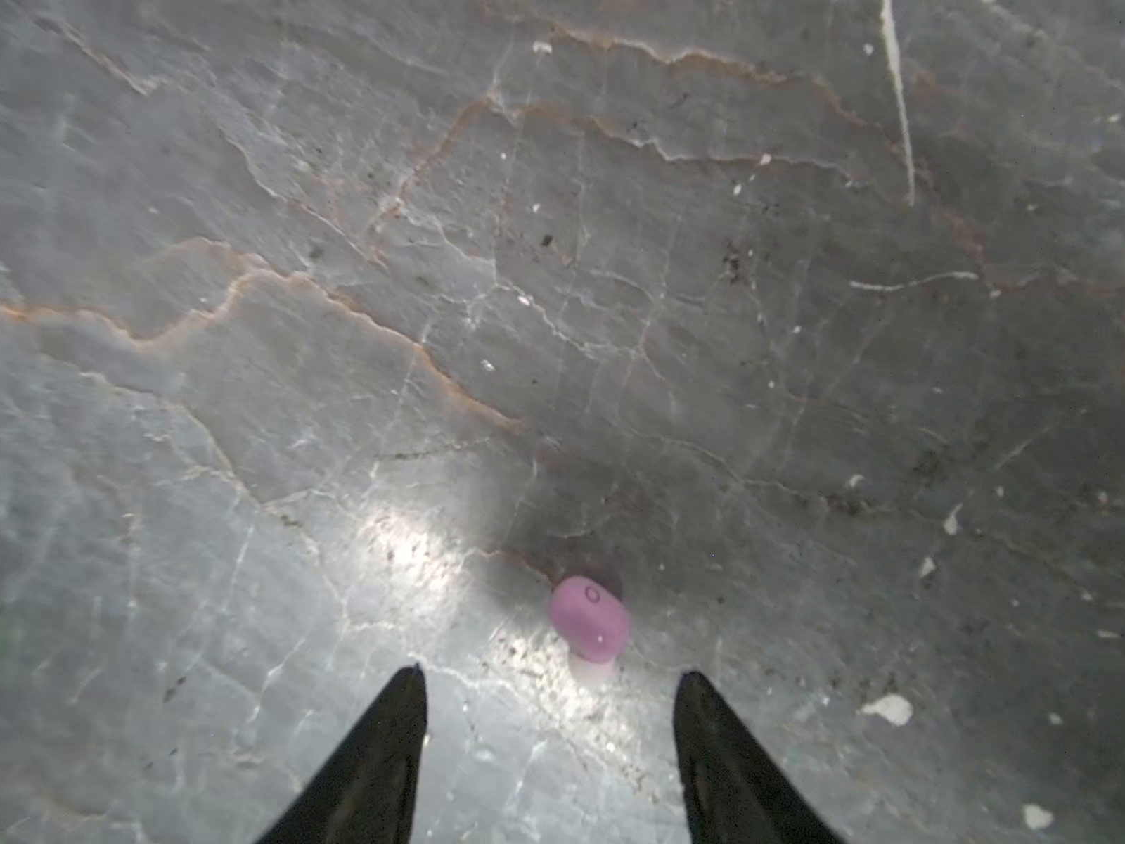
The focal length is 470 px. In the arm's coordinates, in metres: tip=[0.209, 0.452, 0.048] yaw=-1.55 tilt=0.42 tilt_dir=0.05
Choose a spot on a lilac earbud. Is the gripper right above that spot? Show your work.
Lilac earbud: at (588, 622)
Where the gripper would land: (561, 635)
Offset right in the image ≈ 0.007 m
Offset up in the image ≈ 0.004 m
Image right, in the arm's axes = (cos(yaw), sin(yaw)) = (cos(-1.55), sin(-1.55)) = (0.021, -1.000)
Image up, in the arm's axes = (-sin(yaw), cos(yaw)) = (1.000, 0.021)
Move = offset right × image right + offset up × image up = 0.007 × (0.021, -1.000) + 0.004 × (1.000, 0.021) = (0.004, -0.007) m
Target = tip + move = (0.209, 0.452) + (0.004, -0.007) = (0.213, 0.445) m
Distance to move = √(0.004² + (-0.007)²) = 0.008 m
Lined up (within 0.02 m)? 0.008 < 0.02, so yes
